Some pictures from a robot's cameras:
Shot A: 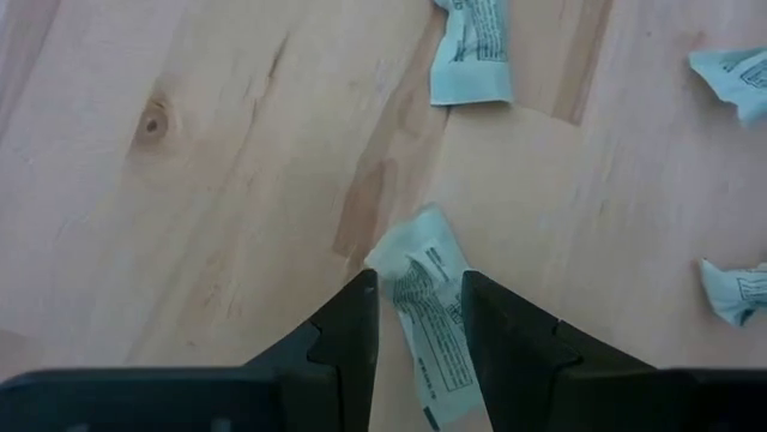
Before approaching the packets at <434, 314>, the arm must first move 0.4cm right and 1.1cm down.
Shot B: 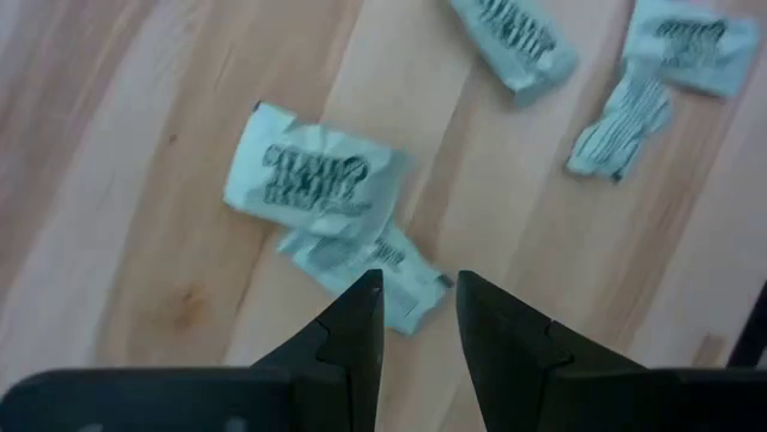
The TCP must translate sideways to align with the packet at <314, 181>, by 3.3cm left.
